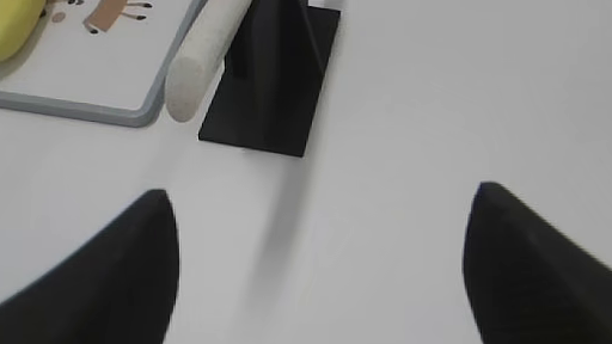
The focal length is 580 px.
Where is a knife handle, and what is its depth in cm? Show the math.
Location: (207, 41)
Opposite edges: (197, 18), (234, 36)
Size in pixels = √((234 - 197)² + (36 - 18)²) = 41 px
Physical size ≈ 2.1 cm
Distance = focal length × physical size / size in pixels = 580 × 2.1 / 41 = 29.7 cm
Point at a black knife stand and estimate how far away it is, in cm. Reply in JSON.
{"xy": [276, 59], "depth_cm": 41.1}
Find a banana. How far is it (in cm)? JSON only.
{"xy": [8, 19], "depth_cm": 45.1}
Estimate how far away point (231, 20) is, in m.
0.30
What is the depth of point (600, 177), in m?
0.42
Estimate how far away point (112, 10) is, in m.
0.50
